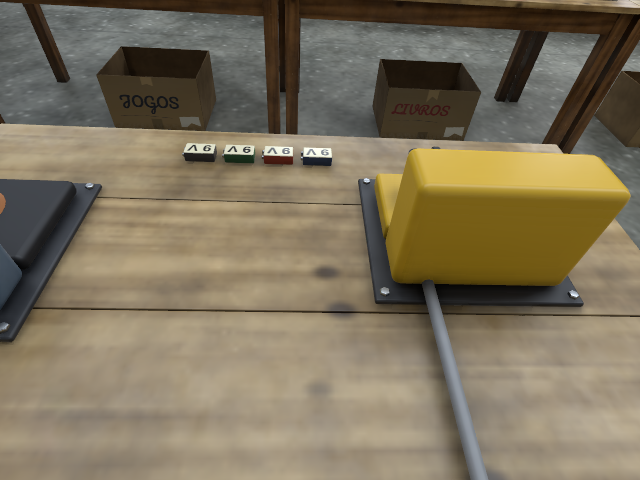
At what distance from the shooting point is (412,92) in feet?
6.789

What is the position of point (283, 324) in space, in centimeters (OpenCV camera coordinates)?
(-3.8, 8.9, 40.9)

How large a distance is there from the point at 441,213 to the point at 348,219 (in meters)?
0.181

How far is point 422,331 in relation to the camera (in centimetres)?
41.3

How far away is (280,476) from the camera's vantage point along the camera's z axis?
313mm

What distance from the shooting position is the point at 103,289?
0.427 metres

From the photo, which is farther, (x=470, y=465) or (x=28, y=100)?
(x=28, y=100)

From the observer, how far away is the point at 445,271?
16.67 inches

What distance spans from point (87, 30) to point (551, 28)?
3318 millimetres

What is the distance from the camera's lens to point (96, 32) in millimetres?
3121

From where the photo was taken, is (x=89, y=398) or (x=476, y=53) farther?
(x=476, y=53)

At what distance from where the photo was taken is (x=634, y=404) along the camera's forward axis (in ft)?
1.216

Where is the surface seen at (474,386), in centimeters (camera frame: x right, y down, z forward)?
(14.9, 14.1, 37.4)

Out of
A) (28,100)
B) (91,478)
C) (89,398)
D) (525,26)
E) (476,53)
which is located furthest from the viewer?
(476,53)

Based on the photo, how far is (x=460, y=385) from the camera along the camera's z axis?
35.1cm

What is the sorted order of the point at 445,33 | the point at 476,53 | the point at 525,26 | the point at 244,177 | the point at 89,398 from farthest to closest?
the point at 445,33 > the point at 476,53 > the point at 525,26 > the point at 244,177 > the point at 89,398

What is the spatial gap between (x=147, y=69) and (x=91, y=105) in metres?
0.403

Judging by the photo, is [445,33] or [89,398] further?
[445,33]

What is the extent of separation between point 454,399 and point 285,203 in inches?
12.69

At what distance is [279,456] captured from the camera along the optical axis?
0.323 meters

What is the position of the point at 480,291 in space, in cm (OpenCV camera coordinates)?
(18.3, 5.9, 44.4)

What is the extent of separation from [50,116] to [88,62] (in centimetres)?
74.9

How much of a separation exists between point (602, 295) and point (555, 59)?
361.9cm
